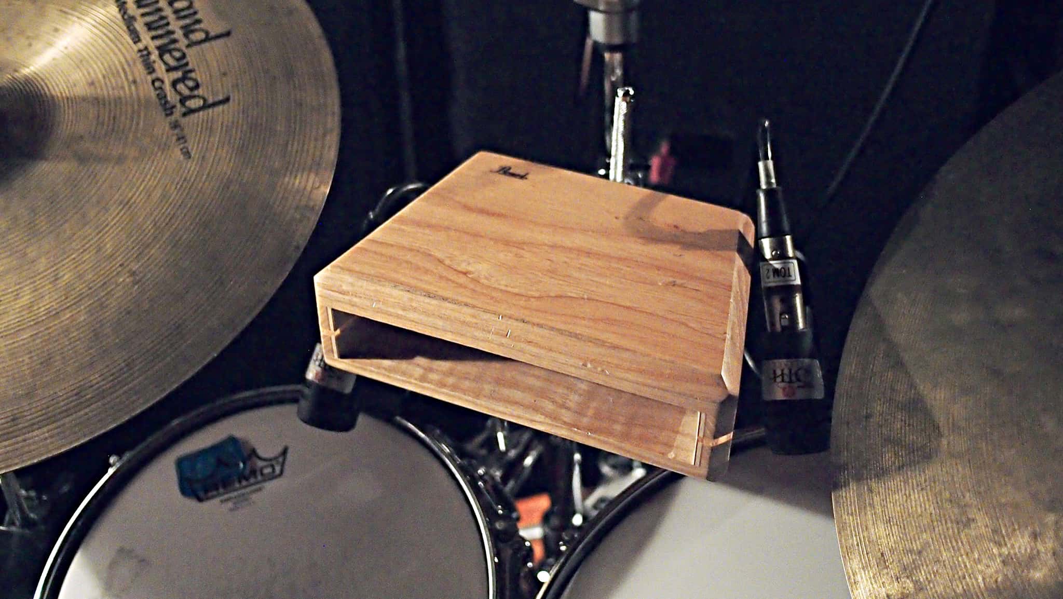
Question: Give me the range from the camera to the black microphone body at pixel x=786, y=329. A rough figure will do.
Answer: about 566 mm

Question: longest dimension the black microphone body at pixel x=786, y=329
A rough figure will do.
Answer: about 170 mm

